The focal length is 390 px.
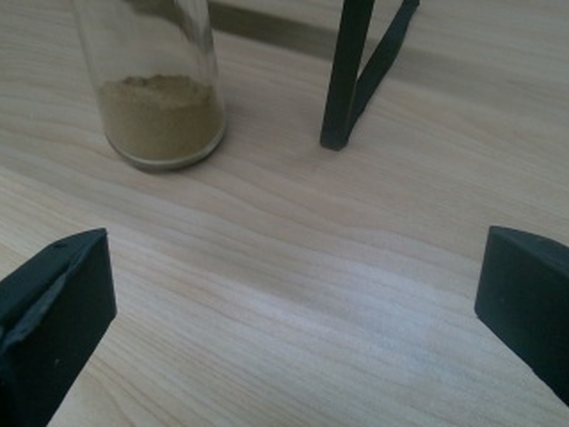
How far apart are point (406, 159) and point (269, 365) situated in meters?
0.149

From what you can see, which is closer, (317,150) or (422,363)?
(422,363)

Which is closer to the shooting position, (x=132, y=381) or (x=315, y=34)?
(x=132, y=381)

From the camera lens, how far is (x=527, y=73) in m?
0.311

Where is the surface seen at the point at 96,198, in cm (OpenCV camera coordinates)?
(-10.6, -0.8, 21.0)

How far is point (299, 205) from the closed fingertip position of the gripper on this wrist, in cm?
10.6

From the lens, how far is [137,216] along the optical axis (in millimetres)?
206

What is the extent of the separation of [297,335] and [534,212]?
0.517 ft

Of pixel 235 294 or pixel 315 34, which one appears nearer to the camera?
pixel 235 294

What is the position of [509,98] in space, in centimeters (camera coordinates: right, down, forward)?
(16.2, -8.3, 29.0)

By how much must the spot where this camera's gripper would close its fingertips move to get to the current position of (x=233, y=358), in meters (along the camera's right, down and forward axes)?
(-0.023, 0.058, 0.057)

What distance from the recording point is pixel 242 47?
306mm

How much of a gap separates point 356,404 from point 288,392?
29mm

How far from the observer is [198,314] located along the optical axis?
0.179 m

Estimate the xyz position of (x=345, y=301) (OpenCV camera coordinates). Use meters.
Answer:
(0.029, 0.042, 0.189)

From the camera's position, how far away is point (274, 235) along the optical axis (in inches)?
8.11

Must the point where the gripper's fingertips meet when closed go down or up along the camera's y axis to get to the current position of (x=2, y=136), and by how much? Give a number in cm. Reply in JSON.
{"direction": "up", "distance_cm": 5.6}

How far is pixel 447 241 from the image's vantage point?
0.702 feet

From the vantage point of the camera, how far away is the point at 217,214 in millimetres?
212

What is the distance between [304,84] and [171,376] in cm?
21.2

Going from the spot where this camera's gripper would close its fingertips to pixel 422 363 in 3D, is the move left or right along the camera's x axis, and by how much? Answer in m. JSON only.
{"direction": "right", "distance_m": 0.061}

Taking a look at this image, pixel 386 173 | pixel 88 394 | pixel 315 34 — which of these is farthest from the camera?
pixel 315 34

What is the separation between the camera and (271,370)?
168 millimetres

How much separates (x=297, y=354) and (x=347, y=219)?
0.257 ft

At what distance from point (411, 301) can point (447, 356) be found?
28mm

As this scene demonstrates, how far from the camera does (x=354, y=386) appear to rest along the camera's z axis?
0.169 meters

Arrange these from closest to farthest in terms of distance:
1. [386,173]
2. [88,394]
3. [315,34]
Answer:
[88,394] < [386,173] < [315,34]
